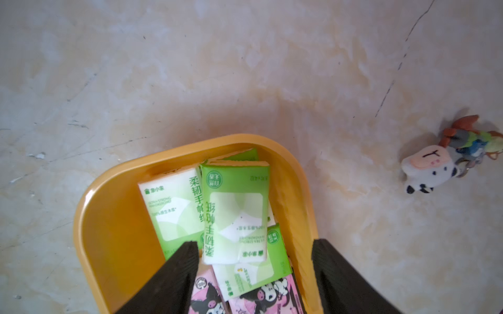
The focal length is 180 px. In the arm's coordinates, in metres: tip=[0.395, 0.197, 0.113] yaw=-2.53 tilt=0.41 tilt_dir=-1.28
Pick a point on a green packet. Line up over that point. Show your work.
Green packet: at (235, 211)
Where the gripper would land: (246, 222)
Gap right in the image ≈ -0.009 m
Gap up in the image ≈ 0.009 m
Image right, in the arm's axes = (cos(yaw), sin(yaw)) = (cos(-2.53), sin(-2.53)) = (-0.819, -0.574)
Image up, in the arm's axes = (-sin(yaw), cos(yaw)) = (0.574, -0.819)
Move = gap right × image right + gap up × image up = -0.009 × (-0.819, -0.574) + 0.009 × (0.574, -0.819) = (0.013, -0.002) m
Goal = tip + move = (0.395, 0.197) + (0.013, -0.002) = (0.408, 0.195) m
Length of the move = √(0.013² + (-0.002)²) = 0.013 m
Lined up to begin with (within 0.02 m)? 0.013 < 0.02, so yes
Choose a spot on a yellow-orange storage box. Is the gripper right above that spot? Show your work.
Yellow-orange storage box: at (108, 190)
Where the gripper would land: (246, 222)
Gap right in the image ≈ -0.096 m
Gap up in the image ≈ 0.025 m
Image right, in the arm's axes = (cos(yaw), sin(yaw)) = (cos(-2.53), sin(-2.53)) = (-0.819, -0.574)
Image up, in the arm's axes = (-sin(yaw), cos(yaw)) = (0.574, -0.819)
Move = gap right × image right + gap up × image up = -0.096 × (-0.819, -0.574) + 0.025 × (0.574, -0.819) = (0.093, 0.035) m
Goal = tip + move = (0.395, 0.197) + (0.093, 0.035) = (0.488, 0.232) m
Length of the move = √(0.093² + 0.035²) = 0.099 m
Lined up (within 0.02 m)? 0.099 ≥ 0.02, so no
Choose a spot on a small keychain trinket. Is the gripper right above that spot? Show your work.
Small keychain trinket: at (440, 160)
Where the gripper would land: (246, 222)
Gap right in the image ≈ 0.211 m
Gap up in the image ≈ 0.039 m
Image right, in the arm's axes = (cos(yaw), sin(yaw)) = (cos(-2.53), sin(-2.53)) = (-0.819, -0.574)
Image up, in the arm's axes = (-sin(yaw), cos(yaw)) = (0.574, -0.819)
Move = gap right × image right + gap up × image up = 0.211 × (-0.819, -0.574) + 0.039 × (0.574, -0.819) = (-0.150, -0.153) m
Goal = tip + move = (0.395, 0.197) + (-0.150, -0.153) = (0.245, 0.044) m
Length of the move = √((-0.150)² + (-0.153)²) = 0.214 m
Lined up (within 0.02 m)? 0.214 ≥ 0.02, so no
